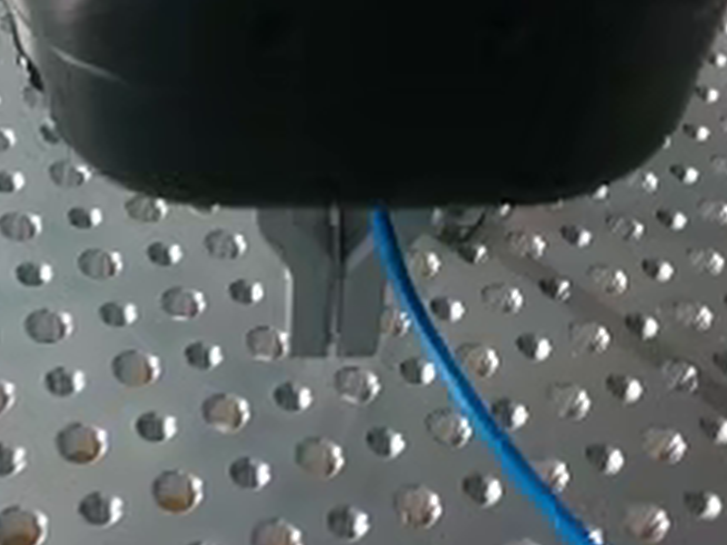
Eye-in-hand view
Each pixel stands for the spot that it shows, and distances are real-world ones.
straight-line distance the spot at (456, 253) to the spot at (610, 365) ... 4.2 centimetres
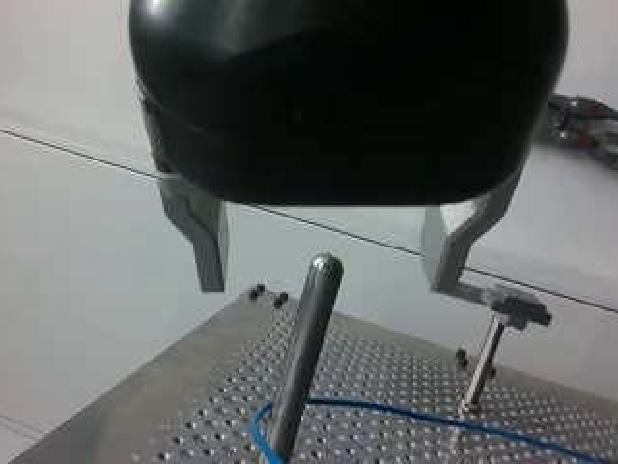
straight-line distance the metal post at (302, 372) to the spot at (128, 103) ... 138.5 centimetres
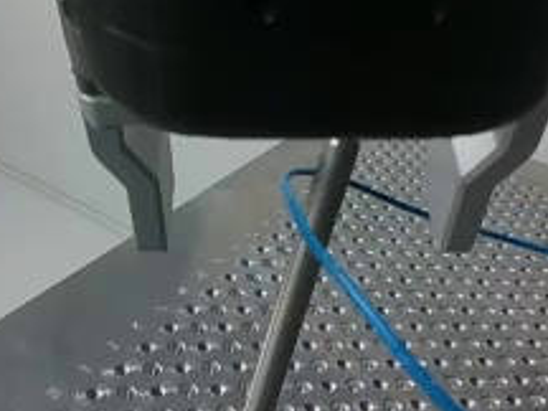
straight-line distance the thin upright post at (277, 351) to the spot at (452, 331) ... 18.9 centimetres
